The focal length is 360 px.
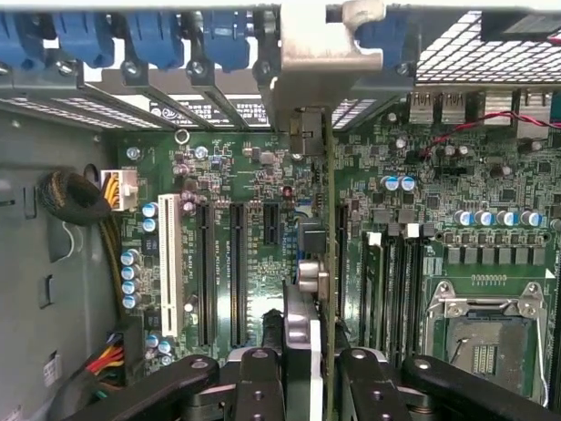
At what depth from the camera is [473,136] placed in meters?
0.213

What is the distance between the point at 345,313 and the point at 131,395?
0.161 metres

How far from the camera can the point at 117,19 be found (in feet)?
0.318

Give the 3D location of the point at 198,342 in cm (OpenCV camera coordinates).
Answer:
(-5.1, 8.3, 22.4)

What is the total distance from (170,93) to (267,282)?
13.4cm

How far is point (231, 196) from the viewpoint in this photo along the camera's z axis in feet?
0.719

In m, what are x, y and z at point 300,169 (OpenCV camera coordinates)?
(0.012, -0.025, 0.217)

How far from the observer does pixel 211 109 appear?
0.518ft

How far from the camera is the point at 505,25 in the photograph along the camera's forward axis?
0.080 meters

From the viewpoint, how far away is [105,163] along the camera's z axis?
0.217m

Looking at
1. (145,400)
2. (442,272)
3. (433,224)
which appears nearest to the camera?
(145,400)

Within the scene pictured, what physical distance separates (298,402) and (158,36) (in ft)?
0.371

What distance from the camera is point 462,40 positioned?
12.1 centimetres

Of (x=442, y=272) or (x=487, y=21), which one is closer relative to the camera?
(x=487, y=21)

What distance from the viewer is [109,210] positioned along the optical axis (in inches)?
7.14

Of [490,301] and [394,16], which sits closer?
[394,16]

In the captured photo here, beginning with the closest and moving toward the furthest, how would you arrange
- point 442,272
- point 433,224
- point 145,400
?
point 145,400 → point 433,224 → point 442,272

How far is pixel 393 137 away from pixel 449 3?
6.04 inches

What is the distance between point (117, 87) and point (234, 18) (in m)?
0.052

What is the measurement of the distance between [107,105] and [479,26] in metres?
0.132

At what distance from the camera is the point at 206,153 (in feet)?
0.710

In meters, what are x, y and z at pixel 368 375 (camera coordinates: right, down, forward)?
(0.022, 0.042, 0.091)

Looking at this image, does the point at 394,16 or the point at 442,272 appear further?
the point at 442,272
